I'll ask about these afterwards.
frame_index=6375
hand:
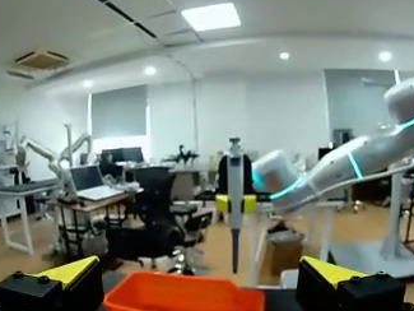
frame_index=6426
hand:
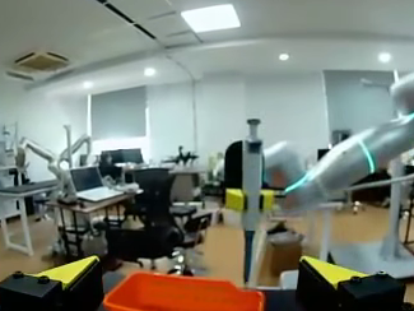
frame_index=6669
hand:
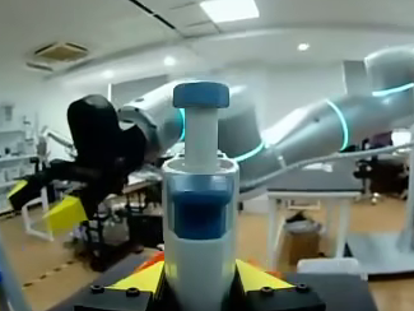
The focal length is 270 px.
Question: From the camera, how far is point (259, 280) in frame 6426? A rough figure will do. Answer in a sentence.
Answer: The distance from the camera to point (259, 280) in frame 6426 comes out to 7 feet.

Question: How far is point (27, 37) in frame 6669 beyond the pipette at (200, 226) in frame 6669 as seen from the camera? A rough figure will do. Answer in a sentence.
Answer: The distance from the camera to point (27, 37) in frame 6669 exceeds that to the pipette at (200, 226) in frame 6669 by 9 feet.

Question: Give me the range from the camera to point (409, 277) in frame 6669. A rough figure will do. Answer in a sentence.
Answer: From the look of it, point (409, 277) in frame 6669 is 5 feet from the camera.

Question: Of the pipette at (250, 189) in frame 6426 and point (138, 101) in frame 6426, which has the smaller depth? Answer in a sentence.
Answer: Looking at the pipette at (250, 189) in frame 6426 and point (138, 101) in frame 6426, the camera sits closer to the pipette at (250, 189) in frame 6426.

